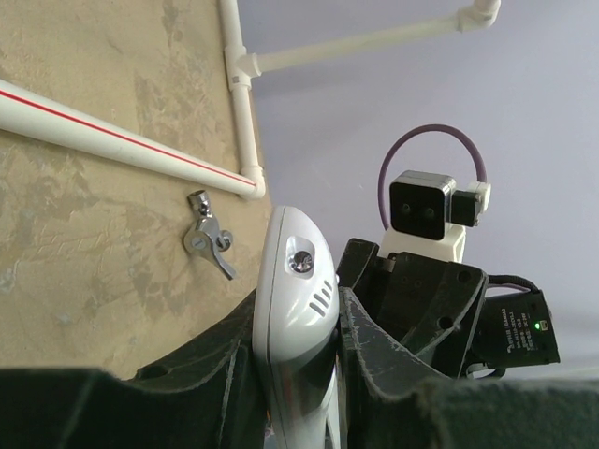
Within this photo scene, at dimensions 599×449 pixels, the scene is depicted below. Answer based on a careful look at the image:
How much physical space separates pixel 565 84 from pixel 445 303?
27.50 inches

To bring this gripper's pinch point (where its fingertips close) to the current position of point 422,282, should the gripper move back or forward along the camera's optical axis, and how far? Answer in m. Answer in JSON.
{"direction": "forward", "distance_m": 0.107}

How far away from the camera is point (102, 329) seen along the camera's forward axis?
0.938ft

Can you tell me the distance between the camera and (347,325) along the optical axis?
4.11 inches

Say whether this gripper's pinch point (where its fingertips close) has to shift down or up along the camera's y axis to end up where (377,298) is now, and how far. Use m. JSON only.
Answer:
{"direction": "down", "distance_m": 0.025}

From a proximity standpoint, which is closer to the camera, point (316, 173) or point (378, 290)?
point (378, 290)

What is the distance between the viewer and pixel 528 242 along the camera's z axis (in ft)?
2.441

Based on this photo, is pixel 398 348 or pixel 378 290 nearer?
pixel 398 348

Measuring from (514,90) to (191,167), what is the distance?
24.75 inches

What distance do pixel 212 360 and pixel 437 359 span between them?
18.5 centimetres

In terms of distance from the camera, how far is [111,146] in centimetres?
29.4

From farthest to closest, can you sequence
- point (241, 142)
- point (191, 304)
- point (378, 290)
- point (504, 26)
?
point (504, 26), point (241, 142), point (191, 304), point (378, 290)

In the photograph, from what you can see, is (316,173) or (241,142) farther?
(316,173)

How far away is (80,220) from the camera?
0.284 meters

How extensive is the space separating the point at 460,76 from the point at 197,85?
498 millimetres

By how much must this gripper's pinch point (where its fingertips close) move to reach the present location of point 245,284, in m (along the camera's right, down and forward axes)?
(-0.076, 0.058, 0.415)

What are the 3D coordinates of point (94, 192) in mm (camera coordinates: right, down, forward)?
(-148, -23, 301)

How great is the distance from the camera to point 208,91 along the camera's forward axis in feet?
1.778

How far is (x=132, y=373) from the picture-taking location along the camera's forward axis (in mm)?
308

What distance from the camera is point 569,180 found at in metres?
0.720

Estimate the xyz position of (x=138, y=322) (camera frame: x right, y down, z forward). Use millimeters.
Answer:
(-127, 77, 324)

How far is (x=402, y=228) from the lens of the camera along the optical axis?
0.945ft

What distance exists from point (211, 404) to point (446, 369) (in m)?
0.202

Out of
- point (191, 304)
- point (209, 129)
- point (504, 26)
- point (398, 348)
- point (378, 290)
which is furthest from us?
point (504, 26)

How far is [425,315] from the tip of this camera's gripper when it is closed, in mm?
105

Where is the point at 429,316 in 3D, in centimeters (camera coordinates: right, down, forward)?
(7.3, 5.2, 22.2)

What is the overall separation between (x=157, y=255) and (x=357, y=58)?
1.904 ft
